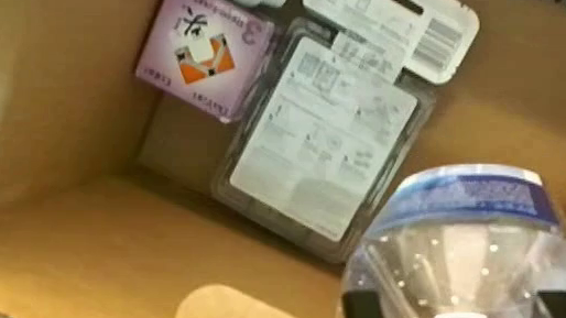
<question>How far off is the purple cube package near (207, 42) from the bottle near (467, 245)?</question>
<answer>The bottle near (467, 245) and the purple cube package near (207, 42) are 30.1 cm apart.</answer>
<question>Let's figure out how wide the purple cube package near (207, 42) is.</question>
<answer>The purple cube package near (207, 42) measures 6.5 cm across.</answer>
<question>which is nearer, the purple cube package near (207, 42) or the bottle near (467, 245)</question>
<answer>Looking at the purple cube package near (207, 42) and the bottle near (467, 245), the camera sits closer to the bottle.</answer>
